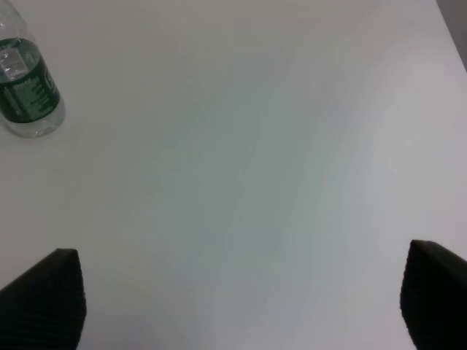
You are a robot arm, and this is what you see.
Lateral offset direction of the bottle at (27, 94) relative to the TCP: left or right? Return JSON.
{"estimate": "left"}
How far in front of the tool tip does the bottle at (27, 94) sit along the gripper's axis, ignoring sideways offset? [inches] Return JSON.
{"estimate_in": 9.7}
